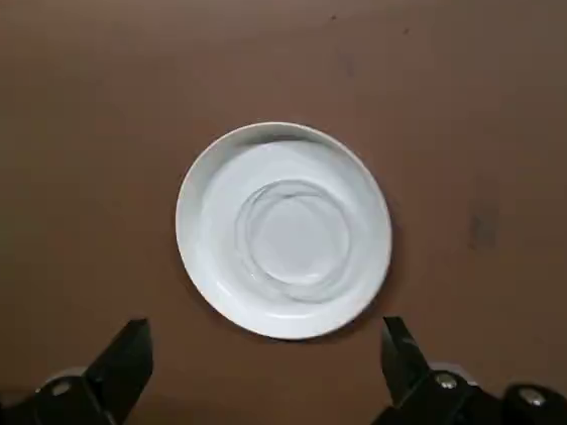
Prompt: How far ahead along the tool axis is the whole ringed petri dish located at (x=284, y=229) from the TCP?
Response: 18.3 cm

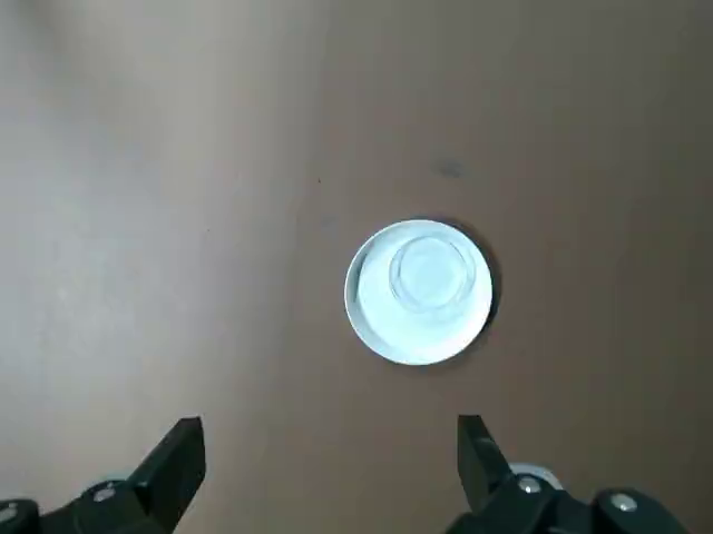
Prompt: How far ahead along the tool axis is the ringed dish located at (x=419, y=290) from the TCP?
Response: 40.0 cm

